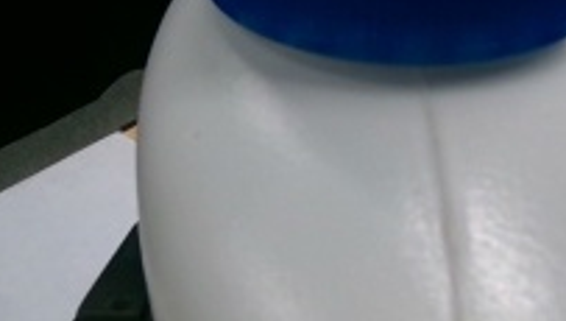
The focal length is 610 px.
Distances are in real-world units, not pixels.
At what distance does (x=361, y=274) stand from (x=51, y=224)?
473 millimetres

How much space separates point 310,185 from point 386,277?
1.3 cm

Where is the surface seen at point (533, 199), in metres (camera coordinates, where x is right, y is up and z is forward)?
(0.028, -0.004, 0.068)

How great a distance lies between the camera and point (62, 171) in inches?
21.49

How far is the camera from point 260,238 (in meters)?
0.066

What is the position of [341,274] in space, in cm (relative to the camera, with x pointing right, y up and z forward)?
(0.6, -1.2, 6.3)

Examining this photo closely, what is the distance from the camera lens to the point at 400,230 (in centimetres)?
6.5

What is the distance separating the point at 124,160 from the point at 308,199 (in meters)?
0.512

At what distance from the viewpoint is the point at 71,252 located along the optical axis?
46.5 centimetres

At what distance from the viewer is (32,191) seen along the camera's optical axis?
0.523 m

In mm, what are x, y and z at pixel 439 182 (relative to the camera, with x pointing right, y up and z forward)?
(17, -3, 67)

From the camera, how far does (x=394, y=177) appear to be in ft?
0.223

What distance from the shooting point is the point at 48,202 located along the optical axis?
0.512 metres

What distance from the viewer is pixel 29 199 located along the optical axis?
0.514 meters

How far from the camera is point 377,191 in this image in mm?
67
